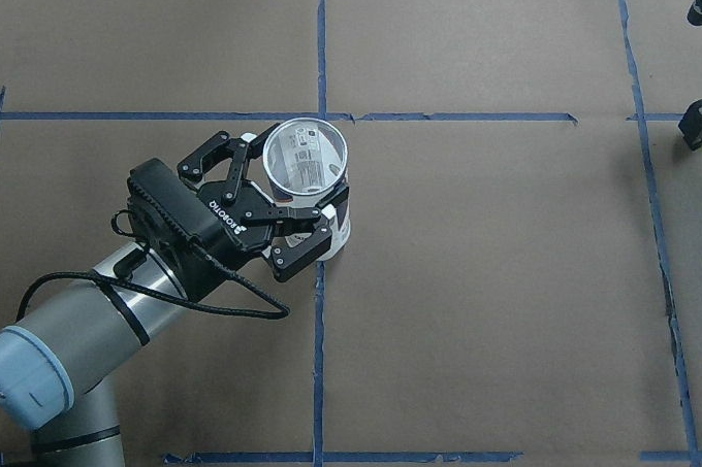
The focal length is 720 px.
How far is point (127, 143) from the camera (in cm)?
88.4
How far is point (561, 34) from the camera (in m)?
0.94
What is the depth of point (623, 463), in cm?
75.8
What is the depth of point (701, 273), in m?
0.83
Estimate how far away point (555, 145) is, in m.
0.89
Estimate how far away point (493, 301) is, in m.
0.82
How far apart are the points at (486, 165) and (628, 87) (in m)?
0.21
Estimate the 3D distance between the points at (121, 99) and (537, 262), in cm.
54.3
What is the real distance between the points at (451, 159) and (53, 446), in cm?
53.5
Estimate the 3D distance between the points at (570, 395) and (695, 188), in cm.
29.8
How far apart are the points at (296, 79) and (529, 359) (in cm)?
43.7
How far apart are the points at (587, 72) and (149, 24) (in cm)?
57.1
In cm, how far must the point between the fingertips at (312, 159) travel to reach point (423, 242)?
22.6
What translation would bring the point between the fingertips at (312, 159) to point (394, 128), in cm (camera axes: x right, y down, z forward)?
9.4, -5.2, 22.2
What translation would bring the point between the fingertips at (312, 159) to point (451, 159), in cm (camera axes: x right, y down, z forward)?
16.3, -1.3, 21.1
